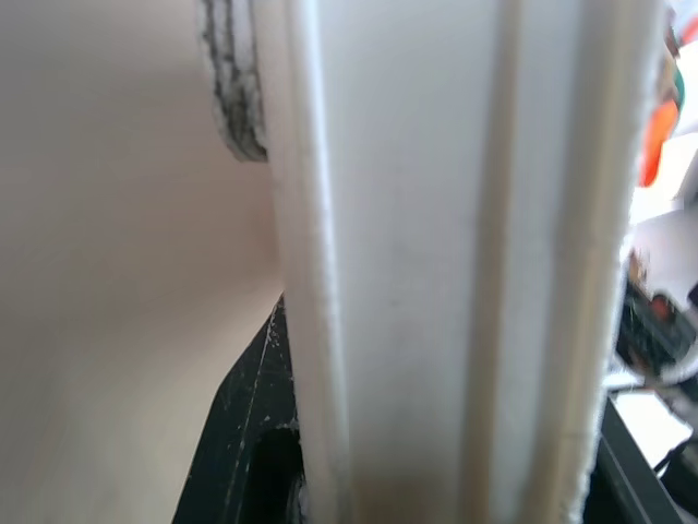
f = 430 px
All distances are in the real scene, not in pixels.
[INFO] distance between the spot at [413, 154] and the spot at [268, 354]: 0.04m.
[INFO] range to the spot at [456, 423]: 0.06m.
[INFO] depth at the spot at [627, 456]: 0.06m.
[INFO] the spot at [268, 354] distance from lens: 0.07m.
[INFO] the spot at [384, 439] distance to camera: 0.06m.
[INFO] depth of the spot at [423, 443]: 0.06m.
